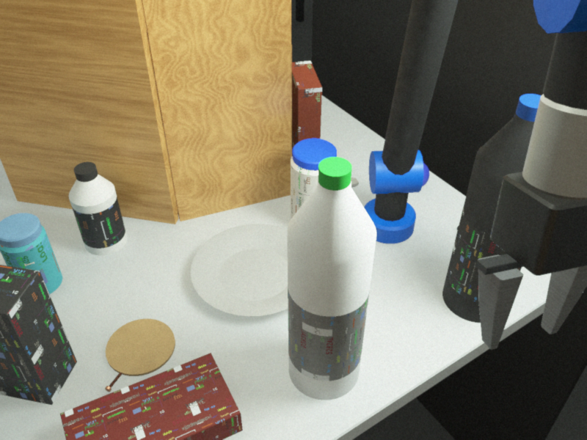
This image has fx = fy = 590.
### camera to the box at pixel (161, 408) distance pls
649 mm

### What's nearer the camera in this picture, the spot at (554, 427) or the jar at pixel (29, 248)?
The jar at pixel (29, 248)

### Does the bottle at pixel (329, 284) appear closer to the camera than the spot at (173, 84) in this picture? Return a boolean.
True

### How far from the camera would you say the spot at (185, 215) is?
937 mm

### The spot at (242, 243) and the spot at (406, 53): which of them is farther from the lens?
The spot at (242, 243)

### Find the distance between the spot at (28, 386) and the camera.
674 mm

### Range to the spot at (508, 238)?
390 mm

### I'd like to know the distance between the jar at pixel (29, 248) and the bottle at pixel (329, 284).
423 mm

